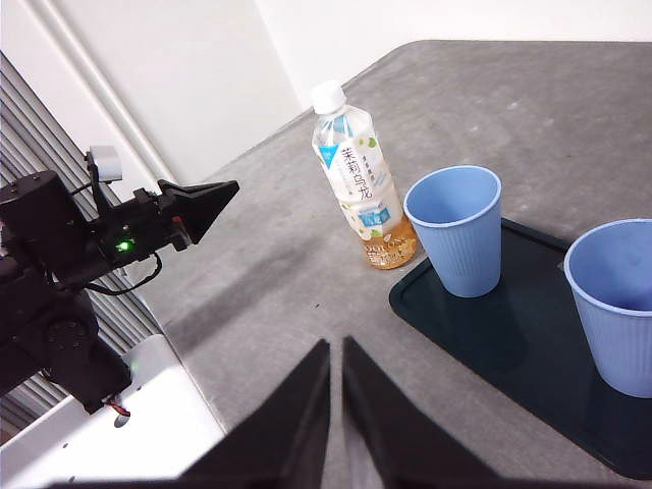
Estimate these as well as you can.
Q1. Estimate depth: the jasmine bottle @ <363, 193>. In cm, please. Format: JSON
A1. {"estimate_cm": 43.4}

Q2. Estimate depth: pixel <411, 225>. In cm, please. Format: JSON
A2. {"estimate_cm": 49.3}

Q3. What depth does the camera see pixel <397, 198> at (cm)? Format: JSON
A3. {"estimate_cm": 46.2}

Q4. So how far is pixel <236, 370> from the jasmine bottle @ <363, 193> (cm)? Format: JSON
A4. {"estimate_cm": 23.0}

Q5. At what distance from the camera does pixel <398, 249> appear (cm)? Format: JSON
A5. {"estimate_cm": 49.2}

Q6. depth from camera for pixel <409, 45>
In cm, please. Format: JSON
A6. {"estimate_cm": 100.5}

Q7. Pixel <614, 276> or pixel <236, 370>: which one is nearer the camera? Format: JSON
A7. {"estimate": "pixel <614, 276>"}

